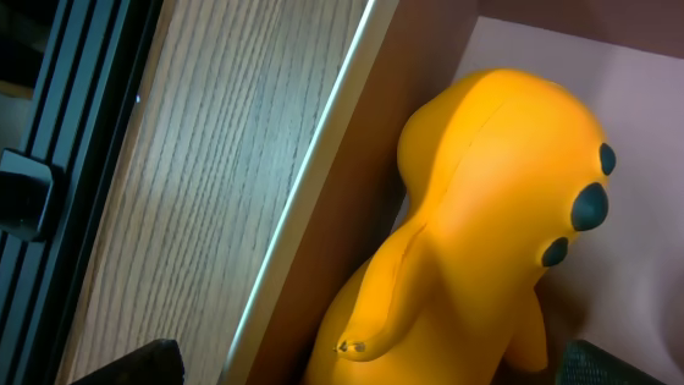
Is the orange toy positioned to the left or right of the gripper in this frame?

right

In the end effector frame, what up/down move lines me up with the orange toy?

up by 42 millimeters

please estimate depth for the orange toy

104 millimeters

